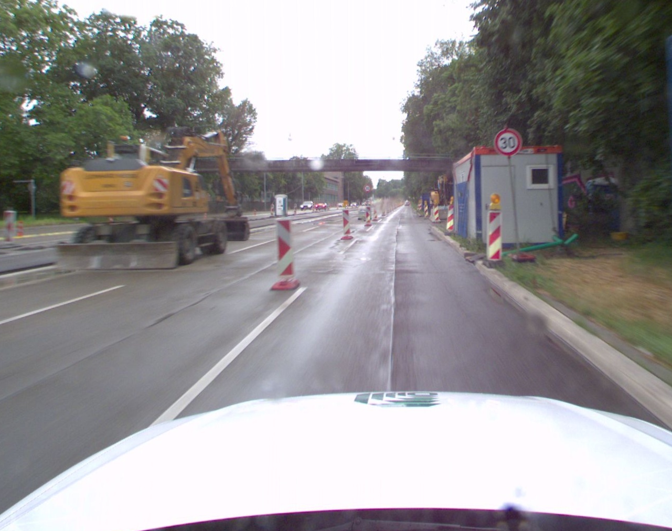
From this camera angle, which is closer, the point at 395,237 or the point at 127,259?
the point at 127,259

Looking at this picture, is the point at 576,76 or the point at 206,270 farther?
the point at 206,270

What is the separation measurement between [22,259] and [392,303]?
12143 millimetres

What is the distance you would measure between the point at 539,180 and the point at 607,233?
3390 mm

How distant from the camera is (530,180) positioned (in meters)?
13.6

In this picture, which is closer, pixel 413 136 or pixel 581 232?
pixel 581 232

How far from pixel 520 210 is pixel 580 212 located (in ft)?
15.6

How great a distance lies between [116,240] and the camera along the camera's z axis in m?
13.2

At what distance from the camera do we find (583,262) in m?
10.3

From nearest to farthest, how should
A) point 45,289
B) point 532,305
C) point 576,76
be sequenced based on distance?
point 532,305
point 576,76
point 45,289

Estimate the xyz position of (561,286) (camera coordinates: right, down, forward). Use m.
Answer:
(3.52, 0.31, 7.63)

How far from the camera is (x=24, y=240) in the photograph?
2290 centimetres

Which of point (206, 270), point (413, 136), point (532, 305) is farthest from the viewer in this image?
point (413, 136)

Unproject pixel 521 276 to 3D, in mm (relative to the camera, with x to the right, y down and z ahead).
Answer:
(3325, 182, 8804)

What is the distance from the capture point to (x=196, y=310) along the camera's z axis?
7707mm

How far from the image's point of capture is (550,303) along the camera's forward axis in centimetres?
663

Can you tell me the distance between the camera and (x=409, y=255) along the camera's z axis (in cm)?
1442

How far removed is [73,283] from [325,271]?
4868 millimetres

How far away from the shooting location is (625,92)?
22.9 feet

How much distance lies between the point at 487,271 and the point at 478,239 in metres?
3.82

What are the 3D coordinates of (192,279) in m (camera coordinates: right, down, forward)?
(-2.79, 0.22, 10.69)

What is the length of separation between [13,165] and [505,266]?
47.5 metres

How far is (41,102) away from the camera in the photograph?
4453 centimetres
